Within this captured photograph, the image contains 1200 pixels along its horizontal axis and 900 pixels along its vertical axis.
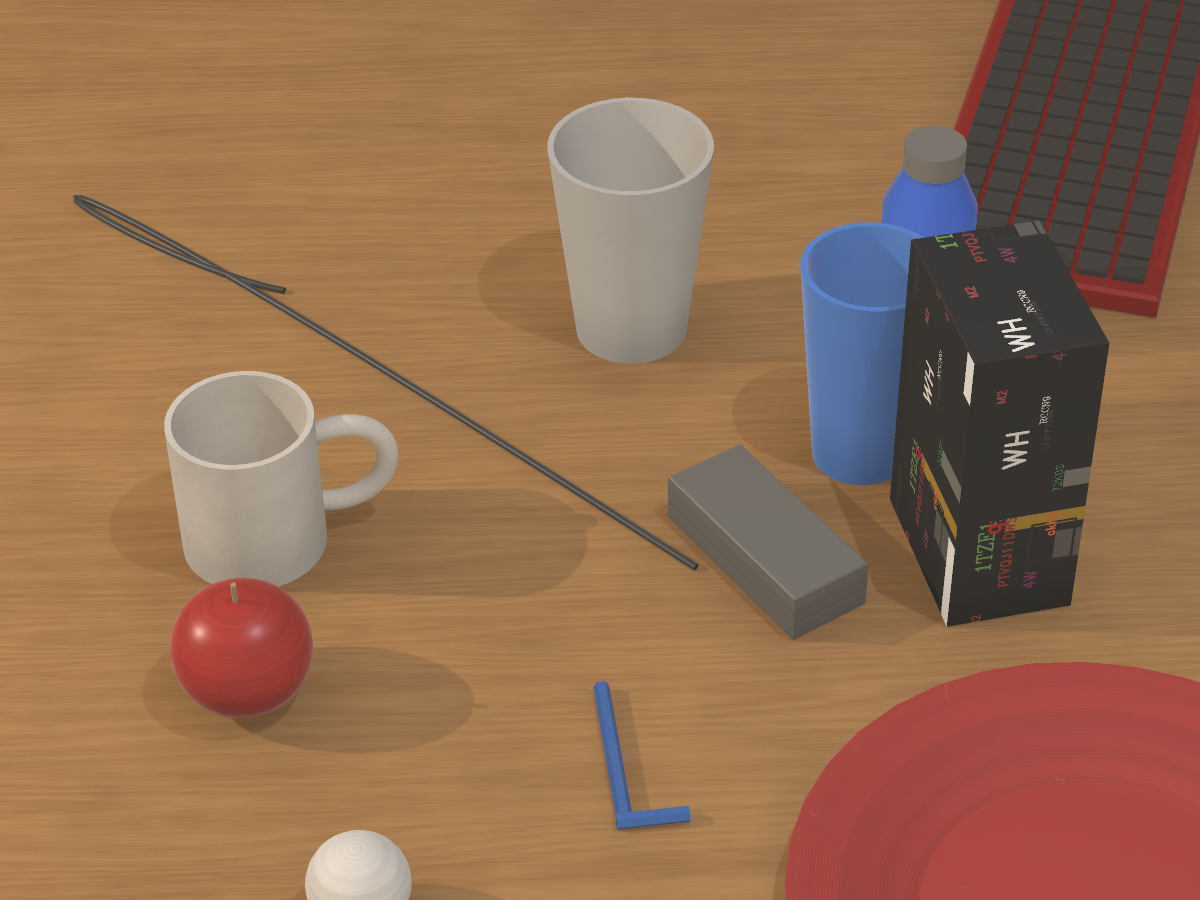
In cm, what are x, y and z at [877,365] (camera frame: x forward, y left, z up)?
(124.1, -12.7, 3.9)

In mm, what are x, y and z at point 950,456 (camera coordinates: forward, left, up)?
(1180, -152, -3)

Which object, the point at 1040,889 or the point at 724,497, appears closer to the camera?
the point at 1040,889

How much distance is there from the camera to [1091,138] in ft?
4.858

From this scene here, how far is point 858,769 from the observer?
114.2 cm

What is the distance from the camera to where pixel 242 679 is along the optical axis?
115.7cm

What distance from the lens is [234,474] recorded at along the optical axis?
47.37 inches

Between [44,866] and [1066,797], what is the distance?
16.92 inches

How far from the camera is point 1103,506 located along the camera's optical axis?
1.288m

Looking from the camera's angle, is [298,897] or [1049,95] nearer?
[298,897]

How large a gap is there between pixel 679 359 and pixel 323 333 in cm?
18.2

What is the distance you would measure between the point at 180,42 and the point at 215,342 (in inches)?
11.04

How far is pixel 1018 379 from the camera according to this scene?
3.728 ft

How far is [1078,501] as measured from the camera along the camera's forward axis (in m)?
1.193

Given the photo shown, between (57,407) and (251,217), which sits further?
(251,217)

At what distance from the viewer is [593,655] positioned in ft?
3.999

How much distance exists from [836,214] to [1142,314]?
0.576ft
